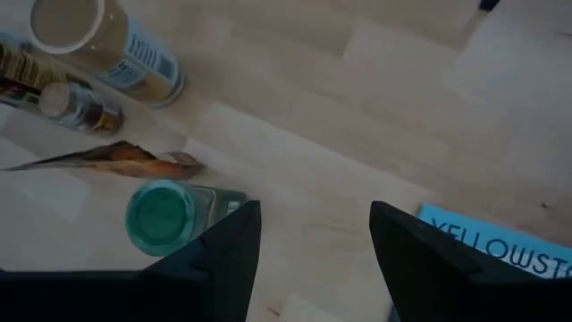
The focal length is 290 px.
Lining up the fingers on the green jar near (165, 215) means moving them 86 millimetres left and 37 millimetres down.
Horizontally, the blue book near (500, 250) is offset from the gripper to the right.
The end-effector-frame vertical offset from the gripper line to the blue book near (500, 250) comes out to 87 millimetres down.
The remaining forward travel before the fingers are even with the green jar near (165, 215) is 59 millimetres.
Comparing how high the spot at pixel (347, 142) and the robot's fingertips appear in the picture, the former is higher.
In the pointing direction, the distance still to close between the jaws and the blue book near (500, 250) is 90 millimetres.
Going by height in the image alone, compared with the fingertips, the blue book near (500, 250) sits lower.
